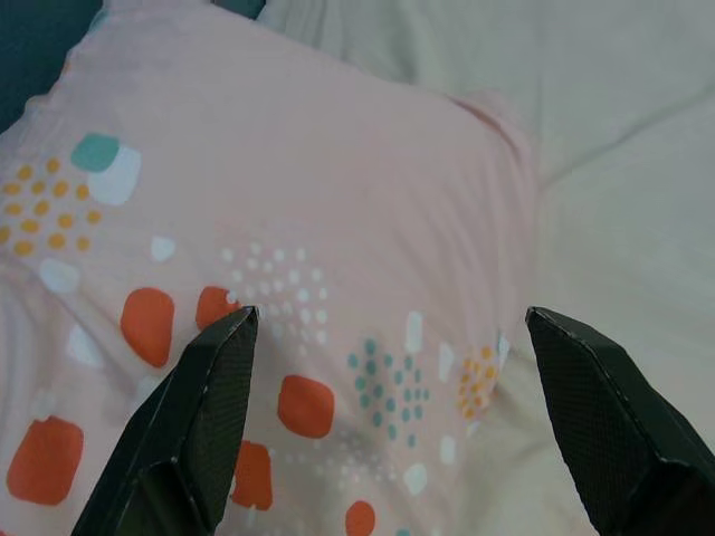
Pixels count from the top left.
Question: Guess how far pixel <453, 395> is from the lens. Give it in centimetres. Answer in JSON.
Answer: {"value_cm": 29.6}

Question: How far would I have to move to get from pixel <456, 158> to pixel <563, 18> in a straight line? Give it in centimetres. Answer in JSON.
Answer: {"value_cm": 30.8}

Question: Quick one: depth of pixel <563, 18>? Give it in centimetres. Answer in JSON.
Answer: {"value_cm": 51.9}

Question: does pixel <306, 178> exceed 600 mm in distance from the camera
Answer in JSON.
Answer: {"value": false}

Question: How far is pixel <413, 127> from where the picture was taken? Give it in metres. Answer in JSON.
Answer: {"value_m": 0.352}

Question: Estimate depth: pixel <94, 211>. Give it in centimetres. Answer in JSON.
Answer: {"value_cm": 24.8}

